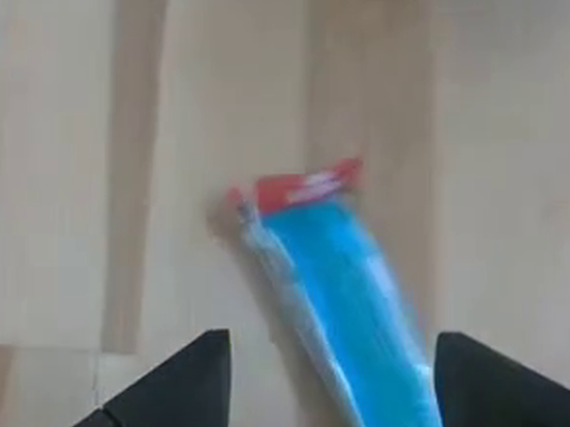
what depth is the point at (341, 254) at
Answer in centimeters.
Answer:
17
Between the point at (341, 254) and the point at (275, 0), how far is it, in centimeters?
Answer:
9
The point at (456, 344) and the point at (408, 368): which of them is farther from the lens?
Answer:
point at (408, 368)
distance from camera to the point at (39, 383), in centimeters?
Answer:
15
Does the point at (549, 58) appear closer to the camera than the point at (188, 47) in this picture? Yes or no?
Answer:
No
